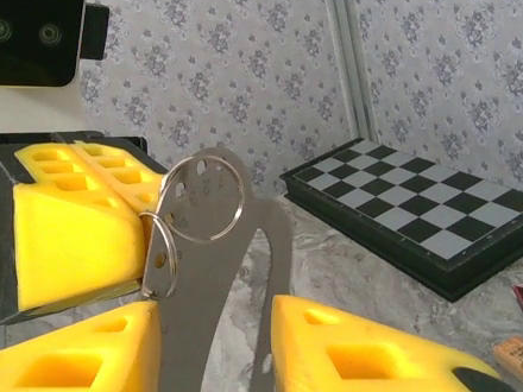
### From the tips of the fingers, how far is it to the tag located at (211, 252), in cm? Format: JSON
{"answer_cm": 3}

